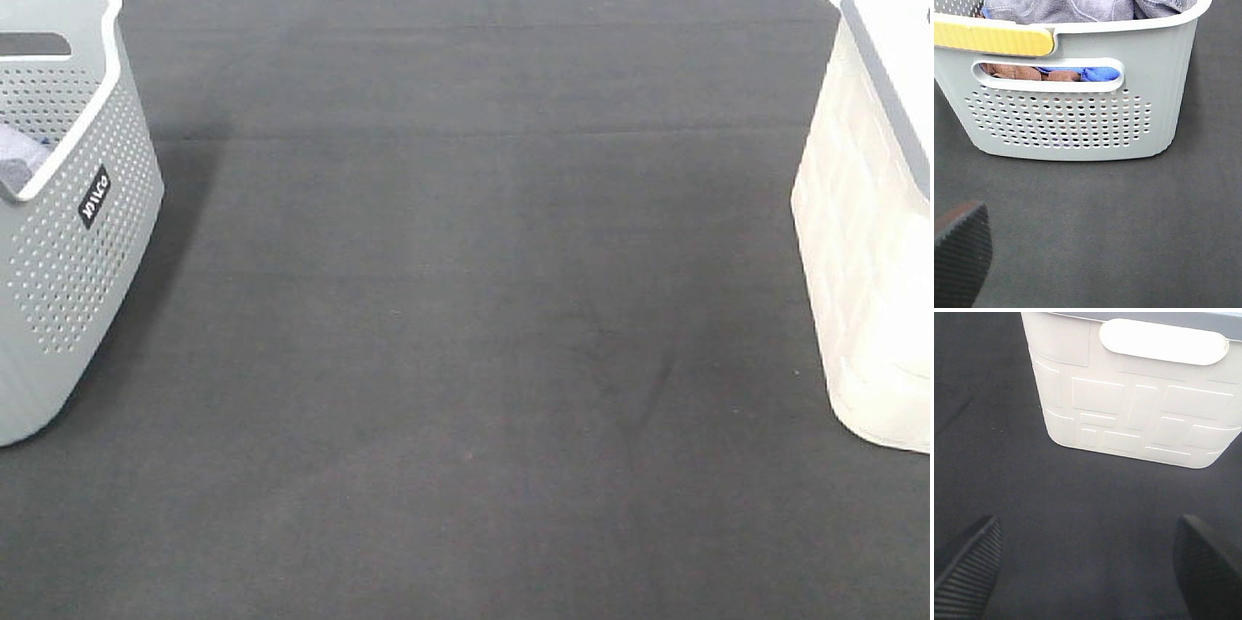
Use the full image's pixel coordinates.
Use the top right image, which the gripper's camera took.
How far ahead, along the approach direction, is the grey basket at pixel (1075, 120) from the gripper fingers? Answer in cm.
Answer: about 24.2cm
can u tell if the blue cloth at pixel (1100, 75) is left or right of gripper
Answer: left
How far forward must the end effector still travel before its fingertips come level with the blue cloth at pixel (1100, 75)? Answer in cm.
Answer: about 31.7cm
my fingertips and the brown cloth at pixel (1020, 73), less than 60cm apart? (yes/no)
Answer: yes
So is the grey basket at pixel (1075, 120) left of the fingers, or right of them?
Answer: left
